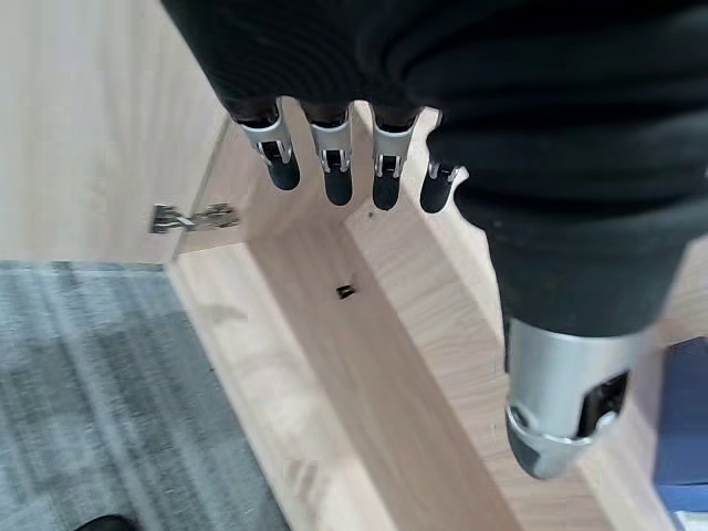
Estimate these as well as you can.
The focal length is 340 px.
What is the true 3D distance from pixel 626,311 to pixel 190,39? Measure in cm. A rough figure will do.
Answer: approximately 10 cm
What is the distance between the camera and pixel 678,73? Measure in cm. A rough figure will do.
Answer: approximately 4 cm
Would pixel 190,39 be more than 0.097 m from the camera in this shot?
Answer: no
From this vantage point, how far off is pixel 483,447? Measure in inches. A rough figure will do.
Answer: approximately 25 in
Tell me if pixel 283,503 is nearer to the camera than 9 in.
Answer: no
